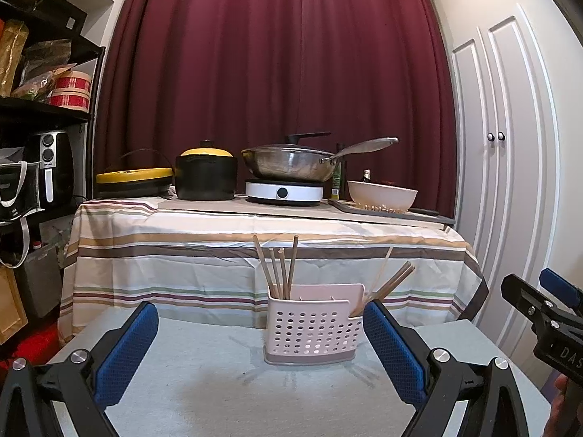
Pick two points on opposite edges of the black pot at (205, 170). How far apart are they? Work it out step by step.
Physical size ≈ 20.6 cm
Edge pixels: (175, 169), (237, 171)
Size in the image = √((237 - 175)² + (171 - 169)²) = 62 px
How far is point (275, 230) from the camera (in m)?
0.61
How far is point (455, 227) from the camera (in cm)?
98.3
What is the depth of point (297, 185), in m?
0.69
